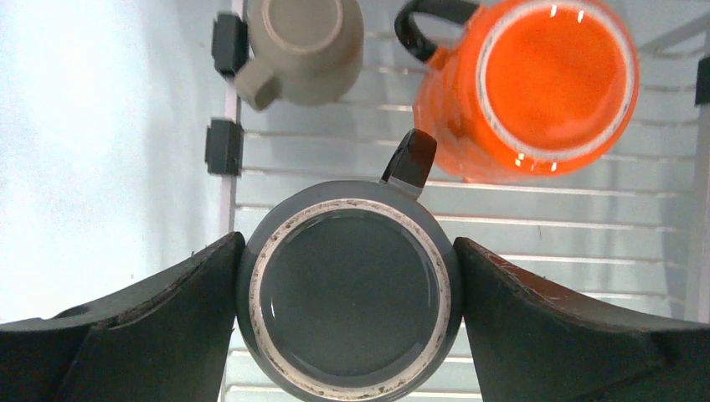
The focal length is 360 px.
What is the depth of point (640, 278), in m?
0.290
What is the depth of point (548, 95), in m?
0.157
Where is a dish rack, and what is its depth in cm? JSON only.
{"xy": [599, 228], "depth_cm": 28.8}
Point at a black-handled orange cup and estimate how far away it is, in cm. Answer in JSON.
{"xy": [526, 100], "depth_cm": 15.6}
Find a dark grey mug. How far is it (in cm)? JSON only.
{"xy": [351, 299], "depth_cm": 12.6}
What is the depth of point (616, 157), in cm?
28.6
